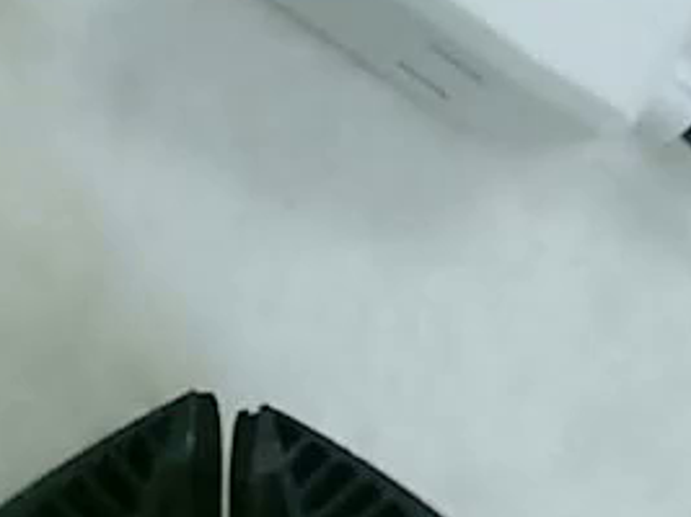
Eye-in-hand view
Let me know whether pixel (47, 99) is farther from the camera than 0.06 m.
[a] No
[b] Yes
[b]
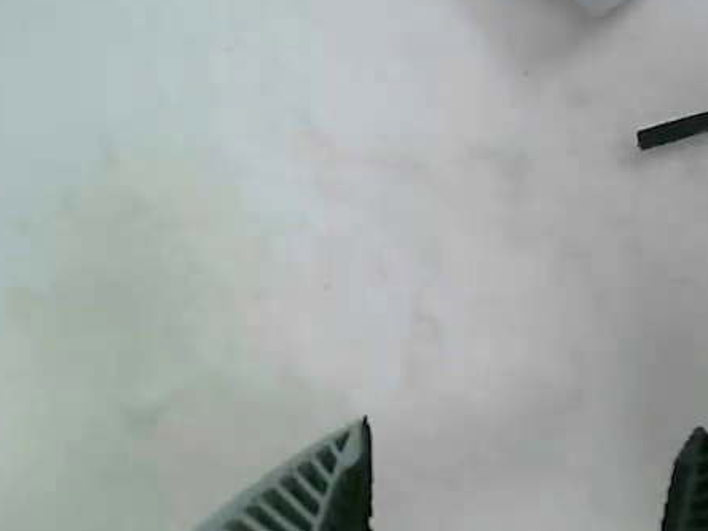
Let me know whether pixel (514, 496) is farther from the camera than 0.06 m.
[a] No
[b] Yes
[b]
